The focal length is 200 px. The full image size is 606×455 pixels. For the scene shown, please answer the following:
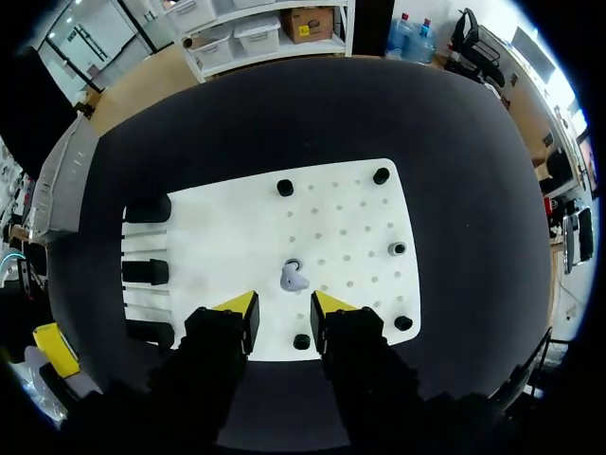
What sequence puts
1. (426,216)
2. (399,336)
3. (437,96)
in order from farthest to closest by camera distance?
1. (437,96)
2. (426,216)
3. (399,336)

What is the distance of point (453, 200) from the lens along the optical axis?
0.489 ft

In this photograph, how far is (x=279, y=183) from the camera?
0.151 meters

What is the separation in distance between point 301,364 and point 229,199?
0.153m

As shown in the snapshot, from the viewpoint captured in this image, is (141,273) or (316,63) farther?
(316,63)

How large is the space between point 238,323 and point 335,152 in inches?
6.18

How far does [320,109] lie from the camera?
0.185m

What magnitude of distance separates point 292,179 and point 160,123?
22.1 cm

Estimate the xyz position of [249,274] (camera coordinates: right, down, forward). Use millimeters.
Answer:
(-33, 41, 150)

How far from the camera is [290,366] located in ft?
0.444

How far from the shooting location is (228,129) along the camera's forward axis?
192mm

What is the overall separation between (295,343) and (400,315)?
0.084 metres

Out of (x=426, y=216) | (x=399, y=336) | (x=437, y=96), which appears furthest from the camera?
(x=437, y=96)

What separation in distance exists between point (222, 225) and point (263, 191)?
45 millimetres

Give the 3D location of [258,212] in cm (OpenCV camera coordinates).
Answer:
(-2.6, -0.7, 16.0)

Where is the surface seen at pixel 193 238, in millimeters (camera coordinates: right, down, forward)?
(-86, 15, 162)

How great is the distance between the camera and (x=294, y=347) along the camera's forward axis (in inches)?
4.96

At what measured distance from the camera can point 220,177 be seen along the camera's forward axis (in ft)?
0.589

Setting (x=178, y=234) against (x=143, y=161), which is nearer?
(x=178, y=234)

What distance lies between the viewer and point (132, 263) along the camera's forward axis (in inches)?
5.57

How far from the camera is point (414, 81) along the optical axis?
18.6 centimetres

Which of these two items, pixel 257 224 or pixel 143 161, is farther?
pixel 143 161

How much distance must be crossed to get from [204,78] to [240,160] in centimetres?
153.3
